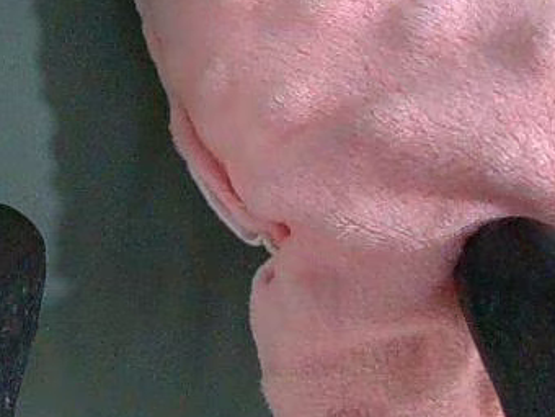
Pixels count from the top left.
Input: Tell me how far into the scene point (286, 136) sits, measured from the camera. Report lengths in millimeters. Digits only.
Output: 122
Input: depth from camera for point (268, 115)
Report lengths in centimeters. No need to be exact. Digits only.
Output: 13
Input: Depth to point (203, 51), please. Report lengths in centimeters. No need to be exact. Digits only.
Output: 14
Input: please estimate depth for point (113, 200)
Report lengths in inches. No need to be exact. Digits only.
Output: 8
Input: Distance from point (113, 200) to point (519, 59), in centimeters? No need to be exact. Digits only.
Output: 13
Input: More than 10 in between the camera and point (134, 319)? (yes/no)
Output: No.
